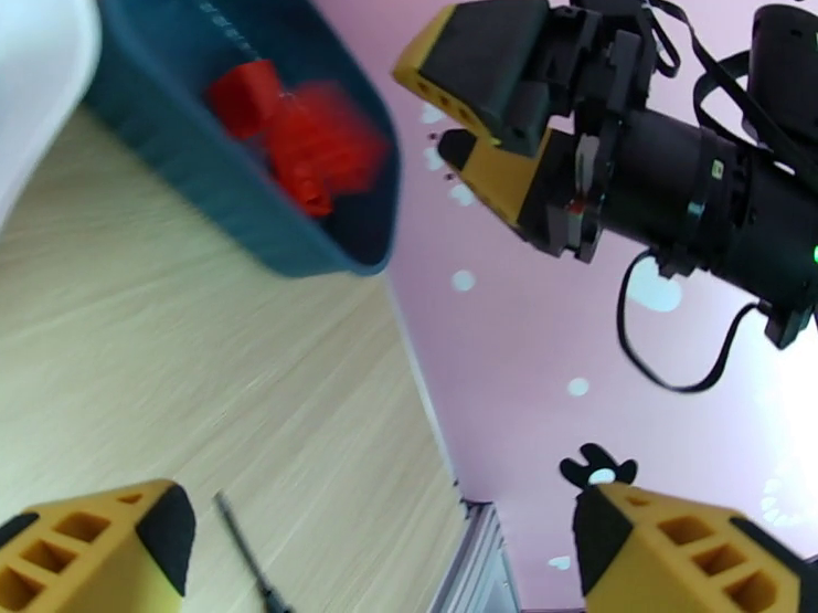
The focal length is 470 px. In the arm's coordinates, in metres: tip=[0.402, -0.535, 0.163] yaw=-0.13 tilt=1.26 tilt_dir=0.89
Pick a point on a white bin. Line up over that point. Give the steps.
White bin: pixel (43, 71)
Where the gripper would land: (96, 477)
Offset right in the picture ≈ -0.093 m
Offset up in the picture ≈ 0.133 m
Picture right, in the arm's axes = (cos(yaw), sin(yaw)) = (cos(-0.13), sin(-0.13)) = (0.992, -0.130)
Picture up, in the arm's axes = (-sin(yaw), cos(yaw)) = (0.130, 0.992)
Move = offset right × picture right + offset up × picture up = -0.093 × (0.992, -0.130) + 0.133 × (0.130, 0.992) = (-0.075, 0.144) m
Goal = tip + move = (0.402, -0.535) + (-0.075, 0.144) = (0.327, -0.391) m
Length of the move = √((-0.075)² + 0.144²) = 0.162 m
Lined up before moving (within 0.02 m)? 0.162 ≥ 0.02, so no
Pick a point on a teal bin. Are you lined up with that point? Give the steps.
Teal bin: pixel (190, 10)
Where the gripper would land: (96, 477)
Offset right in the picture ≈ -0.037 m (measured parallel to the ground, though from here the point appears right of the landing spot)
Offset up in the picture ≈ 0.282 m
Picture right, in the arm's axes = (cos(yaw), sin(yaw)) = (cos(-0.13), sin(-0.13)) = (0.992, -0.130)
Picture up, in the arm's axes = (-sin(yaw), cos(yaw)) = (0.130, 0.992)
Move = offset right × picture right + offset up × picture up = -0.037 × (0.992, -0.130) + 0.282 × (0.130, 0.992) = (0.000, 0.285) m
Goal = tip + move = (0.402, -0.535) + (0.000, 0.285) = (0.402, -0.250) m
Length of the move = √(0.000² + 0.285²) = 0.285 m
Lined up (within 0.02 m)? 0.285 ≥ 0.02, so no
